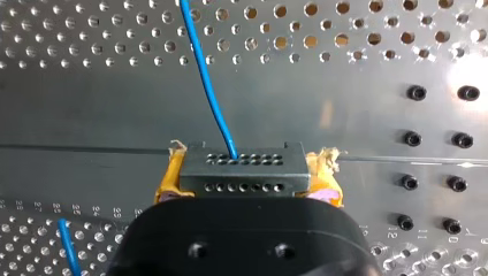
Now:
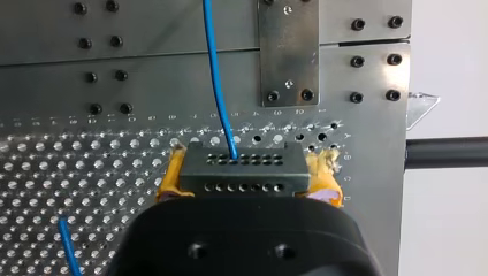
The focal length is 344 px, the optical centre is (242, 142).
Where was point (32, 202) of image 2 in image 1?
out of view
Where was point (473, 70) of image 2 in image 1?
out of view
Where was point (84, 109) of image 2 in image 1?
[384, 219]
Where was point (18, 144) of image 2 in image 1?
hidden
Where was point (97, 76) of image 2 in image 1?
[416, 180]
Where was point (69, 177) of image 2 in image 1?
out of view
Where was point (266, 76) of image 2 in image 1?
out of view
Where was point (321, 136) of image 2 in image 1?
out of view
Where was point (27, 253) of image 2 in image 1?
out of view
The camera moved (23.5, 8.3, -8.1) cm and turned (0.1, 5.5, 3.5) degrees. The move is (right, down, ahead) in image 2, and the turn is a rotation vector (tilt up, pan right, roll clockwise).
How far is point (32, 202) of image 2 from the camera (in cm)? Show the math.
Match in image 1: out of view, so can't triangulate
Depth by eye ≈ 37.1 cm
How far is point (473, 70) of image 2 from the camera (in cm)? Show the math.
Match in image 1: out of view, so can't triangulate
Depth by eye ≈ 32.4 cm
